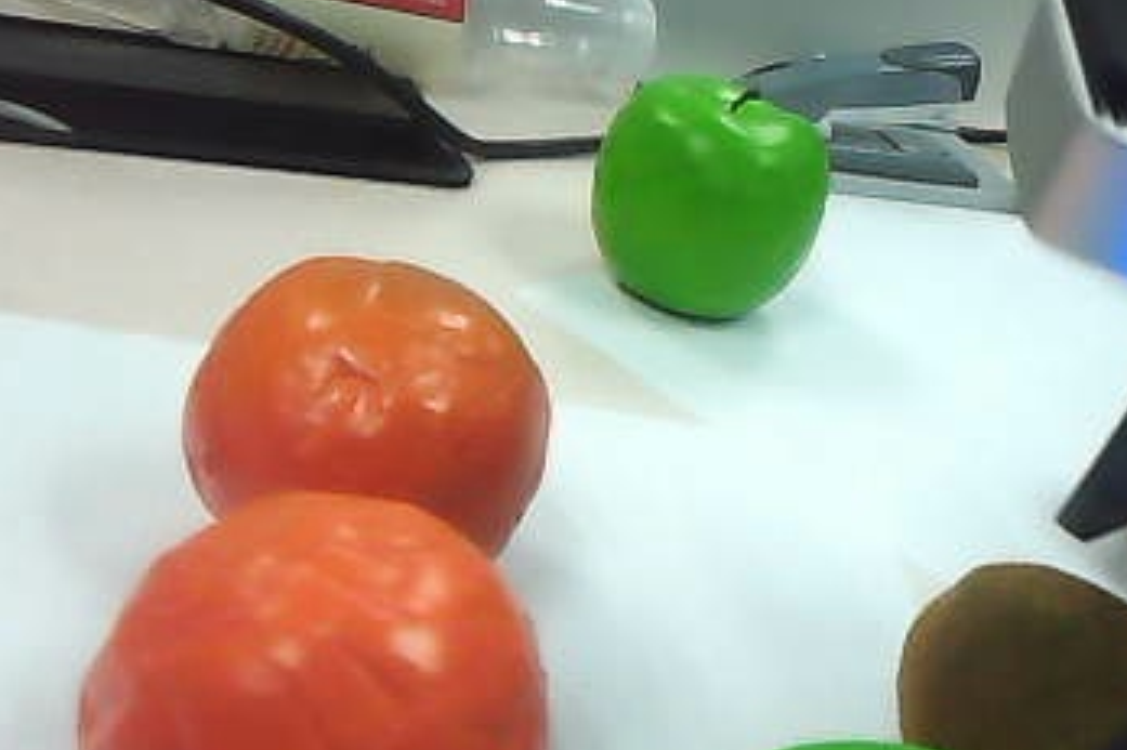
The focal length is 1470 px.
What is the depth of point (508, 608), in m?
0.250
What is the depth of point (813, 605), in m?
0.393
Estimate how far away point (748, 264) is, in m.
0.491
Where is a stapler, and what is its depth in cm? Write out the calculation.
Location: (878, 105)
Endpoints: (868, 53), (885, 194)
Size in pixels = √((885 − 868)² + (194 − 53)²) = 142 px
True size ≈ 6.3 cm
Depth = focal length × true size / size in pixels = 1470 × 6.3 / 142 = 65.2 cm
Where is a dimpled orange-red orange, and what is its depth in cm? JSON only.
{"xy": [316, 680], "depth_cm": 22.7}
